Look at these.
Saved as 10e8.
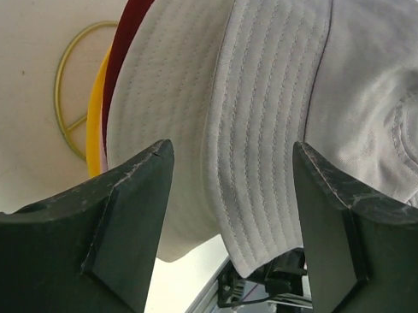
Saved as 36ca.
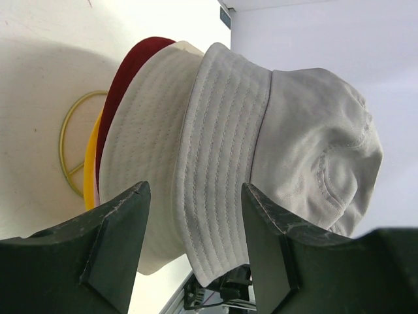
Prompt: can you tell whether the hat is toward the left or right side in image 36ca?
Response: Right

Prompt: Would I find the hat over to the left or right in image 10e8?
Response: Right

